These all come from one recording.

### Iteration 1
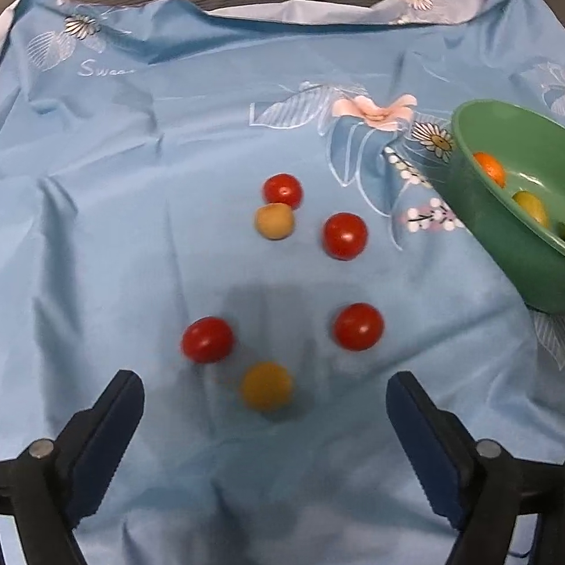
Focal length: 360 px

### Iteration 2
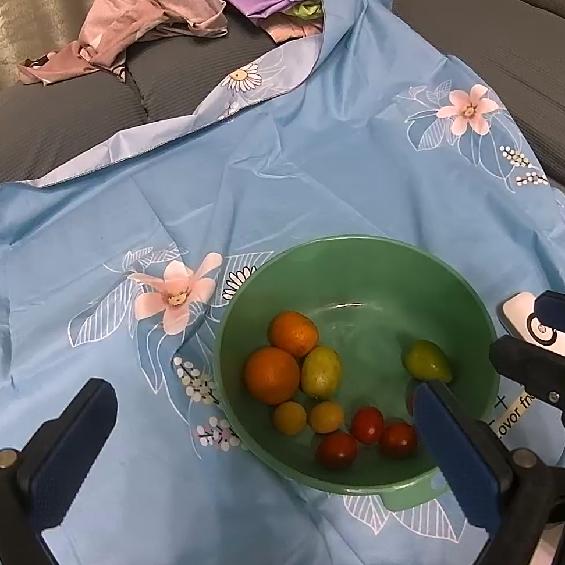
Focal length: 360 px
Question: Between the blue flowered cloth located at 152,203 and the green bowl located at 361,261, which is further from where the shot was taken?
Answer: blue flowered cloth

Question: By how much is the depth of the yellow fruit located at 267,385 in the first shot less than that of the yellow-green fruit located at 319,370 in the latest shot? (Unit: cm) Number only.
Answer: 9.5

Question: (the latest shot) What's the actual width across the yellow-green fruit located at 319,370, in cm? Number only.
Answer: 3.1

